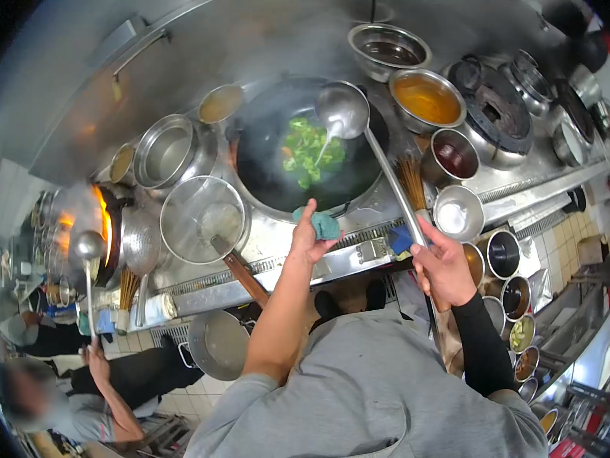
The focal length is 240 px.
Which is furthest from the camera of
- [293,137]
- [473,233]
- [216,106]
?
[216,106]

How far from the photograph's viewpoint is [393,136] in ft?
2.59

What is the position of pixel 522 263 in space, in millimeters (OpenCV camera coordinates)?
(1352, 192, 986)

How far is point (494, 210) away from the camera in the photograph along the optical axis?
0.64 metres

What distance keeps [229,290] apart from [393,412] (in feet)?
2.04

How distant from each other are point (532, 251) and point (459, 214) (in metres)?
1.12

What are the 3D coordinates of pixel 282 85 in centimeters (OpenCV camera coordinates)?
(-7.8, -48.7, 68.9)

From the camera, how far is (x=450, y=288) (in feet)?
0.95

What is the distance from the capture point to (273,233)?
2.603 ft

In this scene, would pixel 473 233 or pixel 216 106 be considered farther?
pixel 216 106

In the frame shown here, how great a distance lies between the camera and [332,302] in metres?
1.44

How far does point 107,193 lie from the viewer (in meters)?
0.81

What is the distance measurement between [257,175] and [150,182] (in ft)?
1.77

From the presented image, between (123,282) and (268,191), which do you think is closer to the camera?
(268,191)

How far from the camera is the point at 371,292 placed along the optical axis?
1.41 meters

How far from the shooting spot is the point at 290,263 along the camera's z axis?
1.543ft

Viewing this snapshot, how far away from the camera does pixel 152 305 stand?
68.1 cm

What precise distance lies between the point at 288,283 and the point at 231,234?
1.337 feet

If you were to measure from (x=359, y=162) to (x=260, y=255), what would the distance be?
1.425 feet

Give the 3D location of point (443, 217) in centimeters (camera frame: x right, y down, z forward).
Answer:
(45.0, -4.3, 67.5)

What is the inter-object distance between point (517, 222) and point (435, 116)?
0.65 m

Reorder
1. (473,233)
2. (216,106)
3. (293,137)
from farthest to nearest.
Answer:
(216,106), (293,137), (473,233)
